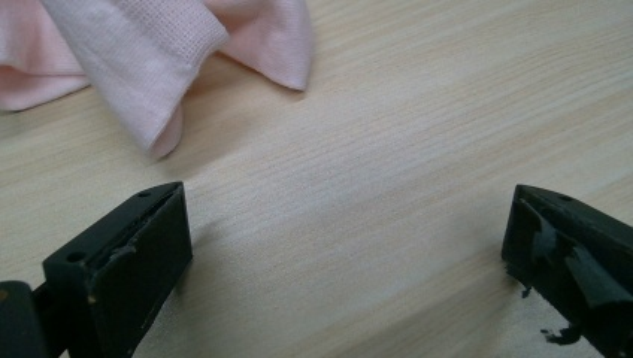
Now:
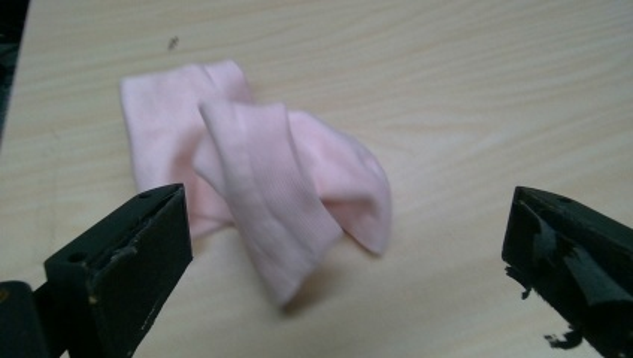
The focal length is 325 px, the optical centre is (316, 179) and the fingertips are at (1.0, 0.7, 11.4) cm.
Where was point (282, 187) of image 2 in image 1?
out of view
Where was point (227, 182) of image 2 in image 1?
out of view
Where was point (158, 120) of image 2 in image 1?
out of view
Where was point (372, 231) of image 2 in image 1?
[285, 56]
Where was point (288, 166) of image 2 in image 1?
out of view
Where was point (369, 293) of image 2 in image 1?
[288, 137]
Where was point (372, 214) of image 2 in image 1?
[280, 26]
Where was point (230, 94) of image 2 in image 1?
out of view
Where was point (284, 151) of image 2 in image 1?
out of view
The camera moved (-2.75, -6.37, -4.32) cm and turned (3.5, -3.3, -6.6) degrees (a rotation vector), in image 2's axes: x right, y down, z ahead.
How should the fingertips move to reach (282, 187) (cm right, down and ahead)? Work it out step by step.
Same point in image 1: out of view, so can't triangulate
Depth ≈ 13.2 cm
Right of the camera = (x - centre x) × depth / focal length = (282 - 316) × 13.2 / 325 = -1.4 cm
Down from the camera = (y - centre y) × depth / focal length = (187 - 179) × 13.2 / 325 = 0.3 cm
From the fingertips = (right, down, depth) - fingertips = (-1.4, 0.3, 13.2) - (1.0, 0.7, 11.4) = (-2.4, -0.4, 1.8) cm
Is that point where the fingertips would close? no
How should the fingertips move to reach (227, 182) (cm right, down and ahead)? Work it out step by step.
Same point in image 1: out of view, so can't triangulate
Depth ≈ 13.1 cm
Right of the camera = (x - centre x) × depth / focal length = (227 - 316) × 13.1 / 325 = -3.6 cm
Down from the camera = (y - centre y) × depth / focal length = (182 - 179) × 13.1 / 325 = 0.1 cm
From the fingertips = (right, down, depth) - fingertips = (-3.6, 0.1, 13.1) - (1.0, 0.7, 11.4) = (-4.6, -0.6, 1.7) cm
Is that point where the fingertips would close? no
